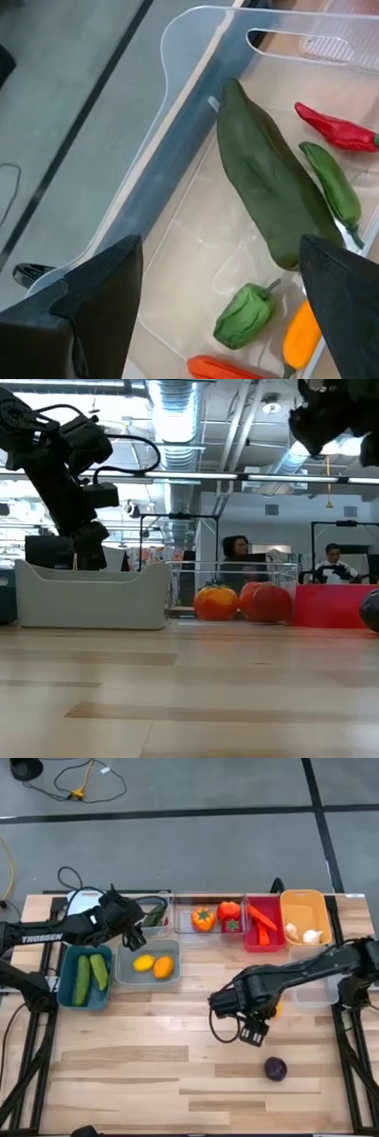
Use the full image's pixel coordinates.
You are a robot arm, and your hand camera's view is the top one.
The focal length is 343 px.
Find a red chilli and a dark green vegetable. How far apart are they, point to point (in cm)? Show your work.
Red chilli: at (342, 131), depth ≈ 19.7 cm
Dark green vegetable: at (264, 189), depth ≈ 18.4 cm
Gap across the image ≈ 5.9 cm
Depth gap = 19.7 − 18.4 = 1.3 cm
Distance = √(gap across the image² + depth gap²) = √(5.9² + 1.3²) = 6.0 cm
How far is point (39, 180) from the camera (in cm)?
174.5
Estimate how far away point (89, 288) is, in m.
0.071
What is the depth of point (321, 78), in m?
0.226
